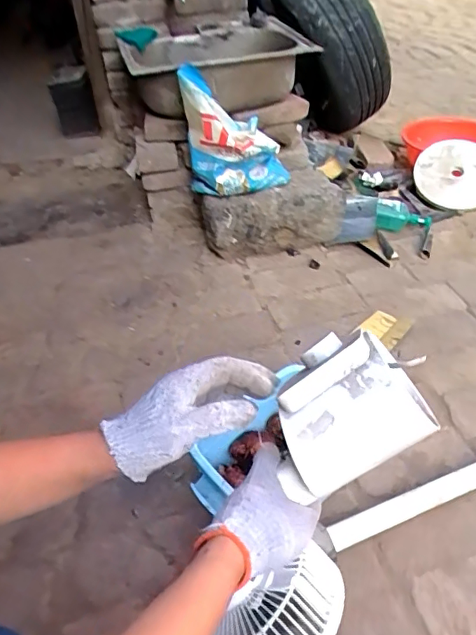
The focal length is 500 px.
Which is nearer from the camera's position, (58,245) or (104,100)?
(58,245)

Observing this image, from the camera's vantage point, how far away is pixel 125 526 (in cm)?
87.5

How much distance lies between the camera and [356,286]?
54.93 inches

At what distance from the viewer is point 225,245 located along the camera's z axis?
1.423m

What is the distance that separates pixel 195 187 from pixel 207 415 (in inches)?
45.81

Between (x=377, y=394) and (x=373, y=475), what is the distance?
1.880 ft

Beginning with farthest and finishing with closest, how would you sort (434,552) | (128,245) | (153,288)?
(128,245), (153,288), (434,552)

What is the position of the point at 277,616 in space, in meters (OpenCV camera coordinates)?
(0.043, 0.330, 0.557)

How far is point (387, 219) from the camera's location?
157.1 cm

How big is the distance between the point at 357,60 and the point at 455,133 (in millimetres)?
510

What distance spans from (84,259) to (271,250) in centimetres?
56.4

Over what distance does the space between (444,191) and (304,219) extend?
569mm

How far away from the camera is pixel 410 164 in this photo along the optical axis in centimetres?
195.4

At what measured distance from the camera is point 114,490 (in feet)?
3.031

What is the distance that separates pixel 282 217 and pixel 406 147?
890 millimetres

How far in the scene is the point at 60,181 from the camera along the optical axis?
1.873 m

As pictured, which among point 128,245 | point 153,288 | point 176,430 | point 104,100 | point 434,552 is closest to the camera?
point 176,430

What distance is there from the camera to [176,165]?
4.961 ft

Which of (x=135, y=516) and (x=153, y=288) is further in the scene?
(x=153, y=288)

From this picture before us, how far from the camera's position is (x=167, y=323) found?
1.294 m

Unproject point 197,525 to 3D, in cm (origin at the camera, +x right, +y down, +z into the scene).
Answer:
(-7.0, 36.1, 87.3)

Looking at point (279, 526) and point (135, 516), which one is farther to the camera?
point (135, 516)

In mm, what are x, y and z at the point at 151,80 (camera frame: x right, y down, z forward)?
(-242, -661, 1406)
